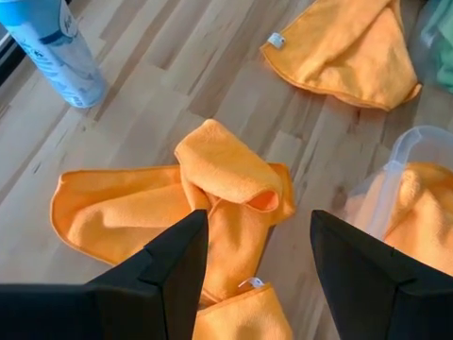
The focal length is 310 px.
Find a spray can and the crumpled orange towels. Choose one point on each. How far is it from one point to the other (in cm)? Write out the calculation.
Spray can: at (50, 49), depth: about 29.5 cm
Crumpled orange towels: at (213, 204), depth: about 35.3 cm
Offset in the image plane: about 22.1 cm
Depth offset = 35.3 - 29.5 = 5.8 cm
Distance = sqrt(offset in the image plane^2 + depth offset^2) = sqrt(22.1^2 + 5.8^2) = 22.8 cm
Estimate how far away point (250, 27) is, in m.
0.470
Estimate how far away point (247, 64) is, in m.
0.450
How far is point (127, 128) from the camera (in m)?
0.404
